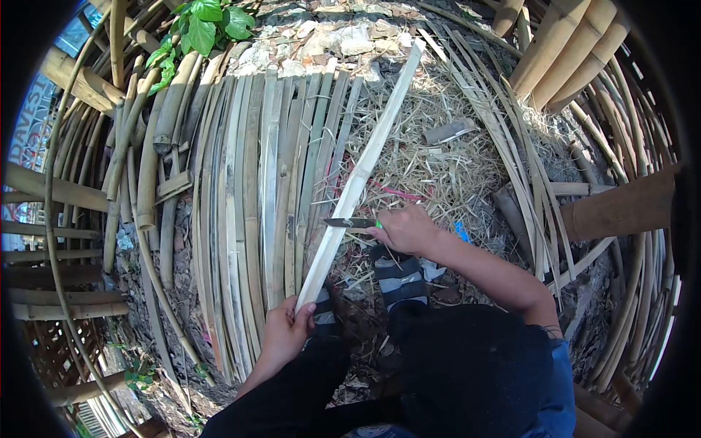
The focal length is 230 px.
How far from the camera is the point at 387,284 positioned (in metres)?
0.48

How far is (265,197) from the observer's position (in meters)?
0.53

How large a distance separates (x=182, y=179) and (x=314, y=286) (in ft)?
1.74

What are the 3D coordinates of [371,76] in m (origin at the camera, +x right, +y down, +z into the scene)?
(0.079, -0.472, 0.602)

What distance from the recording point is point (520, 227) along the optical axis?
0.44m

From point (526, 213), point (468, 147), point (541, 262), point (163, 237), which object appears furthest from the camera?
point (163, 237)

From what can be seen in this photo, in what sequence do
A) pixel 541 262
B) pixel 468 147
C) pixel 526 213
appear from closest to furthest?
pixel 541 262, pixel 526 213, pixel 468 147

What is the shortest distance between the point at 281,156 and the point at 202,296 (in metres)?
0.47

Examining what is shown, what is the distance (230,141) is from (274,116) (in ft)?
0.50

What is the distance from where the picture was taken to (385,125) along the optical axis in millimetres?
388

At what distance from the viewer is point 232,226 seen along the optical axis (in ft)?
1.74

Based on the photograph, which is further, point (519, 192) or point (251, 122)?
point (251, 122)

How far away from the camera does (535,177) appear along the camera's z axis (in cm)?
39.2

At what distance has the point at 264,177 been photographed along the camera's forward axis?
533 millimetres

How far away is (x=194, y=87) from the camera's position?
2.028 feet

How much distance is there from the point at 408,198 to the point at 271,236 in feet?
1.12

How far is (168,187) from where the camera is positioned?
0.54 metres

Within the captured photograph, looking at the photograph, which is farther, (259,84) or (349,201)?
(259,84)

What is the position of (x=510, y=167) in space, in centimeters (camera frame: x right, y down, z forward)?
(39.0, -13.5, 41.9)

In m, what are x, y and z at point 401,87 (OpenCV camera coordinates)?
(0.116, -0.290, 0.402)

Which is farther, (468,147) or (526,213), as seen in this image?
(468,147)

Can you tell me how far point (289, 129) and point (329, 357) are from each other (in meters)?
0.62

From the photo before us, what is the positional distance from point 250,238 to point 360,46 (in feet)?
2.36
